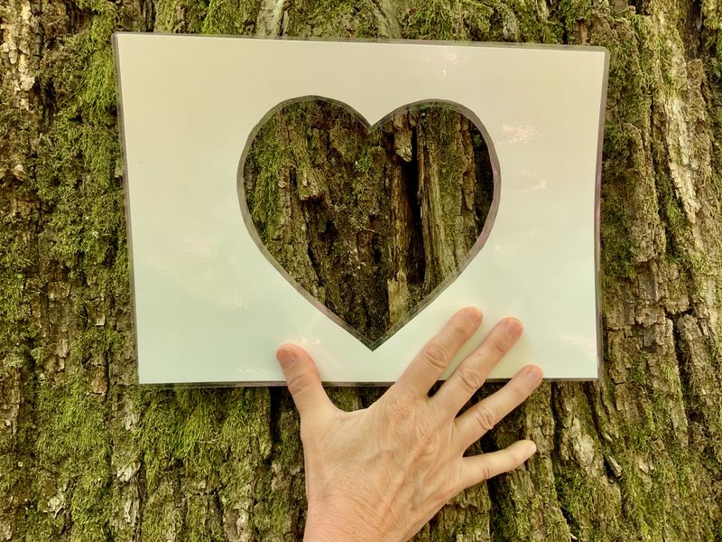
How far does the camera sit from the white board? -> 342 millimetres
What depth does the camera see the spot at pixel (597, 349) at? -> 354 millimetres
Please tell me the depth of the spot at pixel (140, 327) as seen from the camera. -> 341 millimetres
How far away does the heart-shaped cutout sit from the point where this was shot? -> 357 millimetres
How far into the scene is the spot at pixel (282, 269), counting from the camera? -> 347 millimetres
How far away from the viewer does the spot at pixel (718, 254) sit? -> 383 millimetres
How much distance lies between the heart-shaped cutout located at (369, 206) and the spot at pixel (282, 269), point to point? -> 70 millimetres
